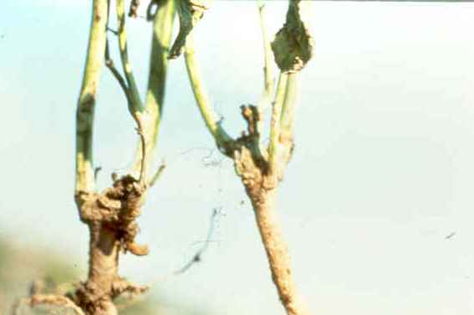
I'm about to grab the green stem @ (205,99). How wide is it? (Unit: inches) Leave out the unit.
0.2
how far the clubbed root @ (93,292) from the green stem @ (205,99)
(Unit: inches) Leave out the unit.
4.7
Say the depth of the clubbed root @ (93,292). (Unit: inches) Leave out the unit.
25.1
